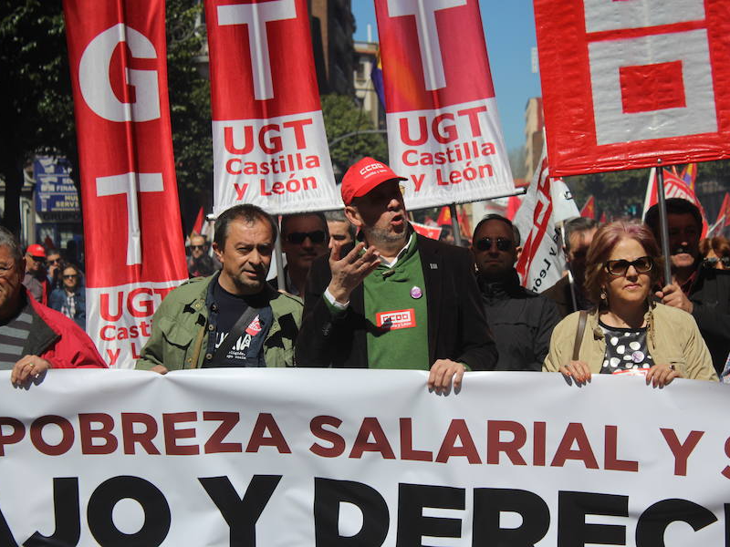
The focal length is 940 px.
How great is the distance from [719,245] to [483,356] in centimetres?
221

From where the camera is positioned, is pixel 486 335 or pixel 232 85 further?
pixel 232 85

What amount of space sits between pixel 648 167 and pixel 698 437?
5.33ft

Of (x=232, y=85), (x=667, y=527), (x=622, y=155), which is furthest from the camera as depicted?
(x=232, y=85)

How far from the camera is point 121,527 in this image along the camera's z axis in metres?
3.56

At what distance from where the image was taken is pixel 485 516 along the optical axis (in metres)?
3.44

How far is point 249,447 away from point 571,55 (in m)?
2.38

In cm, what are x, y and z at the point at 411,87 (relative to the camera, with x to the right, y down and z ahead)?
(27, -108, 547)

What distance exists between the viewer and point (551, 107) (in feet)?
14.7

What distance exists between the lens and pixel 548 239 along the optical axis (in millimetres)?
7000

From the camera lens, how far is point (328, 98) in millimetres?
49349

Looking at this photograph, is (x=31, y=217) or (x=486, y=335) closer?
(x=486, y=335)

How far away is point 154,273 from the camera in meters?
5.15

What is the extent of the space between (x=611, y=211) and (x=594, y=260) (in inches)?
2771

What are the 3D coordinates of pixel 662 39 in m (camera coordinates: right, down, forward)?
(1.40, -1.10, 4.42)

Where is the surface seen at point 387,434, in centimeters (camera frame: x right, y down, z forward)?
(8, 60, 354)

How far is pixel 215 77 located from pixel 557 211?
131 inches

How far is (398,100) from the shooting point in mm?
5499

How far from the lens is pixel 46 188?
131ft

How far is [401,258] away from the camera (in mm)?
3679

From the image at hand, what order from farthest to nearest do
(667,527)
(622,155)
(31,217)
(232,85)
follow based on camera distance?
(31,217)
(232,85)
(622,155)
(667,527)

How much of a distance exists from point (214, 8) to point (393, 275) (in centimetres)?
243

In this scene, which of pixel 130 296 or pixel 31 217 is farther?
pixel 31 217
